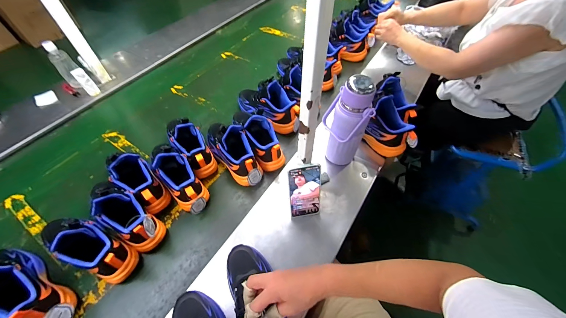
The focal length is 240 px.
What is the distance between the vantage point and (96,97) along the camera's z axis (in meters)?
0.942

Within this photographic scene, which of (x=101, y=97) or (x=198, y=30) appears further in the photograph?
(x=198, y=30)

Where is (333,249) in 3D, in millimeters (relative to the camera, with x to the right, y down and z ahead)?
(120, 216, 577)

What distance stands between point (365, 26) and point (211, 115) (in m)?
0.785

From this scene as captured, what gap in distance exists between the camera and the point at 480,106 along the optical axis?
0.857 metres

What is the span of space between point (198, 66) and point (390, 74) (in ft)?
2.610

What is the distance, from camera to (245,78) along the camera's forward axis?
3.336 ft

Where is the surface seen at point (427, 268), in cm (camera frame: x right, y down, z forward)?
(20.7, 15.7, 34.7)

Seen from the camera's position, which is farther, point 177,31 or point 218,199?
point 177,31

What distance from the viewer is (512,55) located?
0.705 metres

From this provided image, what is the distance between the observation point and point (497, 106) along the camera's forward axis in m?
0.843

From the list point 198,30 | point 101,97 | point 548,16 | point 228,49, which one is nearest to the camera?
point 548,16

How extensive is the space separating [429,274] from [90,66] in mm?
1212

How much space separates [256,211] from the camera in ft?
2.118

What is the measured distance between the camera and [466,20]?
954 mm

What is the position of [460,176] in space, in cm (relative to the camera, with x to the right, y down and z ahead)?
(89.6, 8.7, 122.6)

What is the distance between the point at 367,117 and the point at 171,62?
92.7 centimetres

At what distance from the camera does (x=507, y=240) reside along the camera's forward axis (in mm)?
1333

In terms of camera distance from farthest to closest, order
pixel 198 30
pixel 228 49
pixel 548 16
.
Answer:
pixel 198 30
pixel 228 49
pixel 548 16

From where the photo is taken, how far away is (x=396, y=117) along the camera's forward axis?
0.706 meters

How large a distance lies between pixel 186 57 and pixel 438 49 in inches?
39.37

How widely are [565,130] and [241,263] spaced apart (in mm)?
1182

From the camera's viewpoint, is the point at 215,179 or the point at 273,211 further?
the point at 215,179
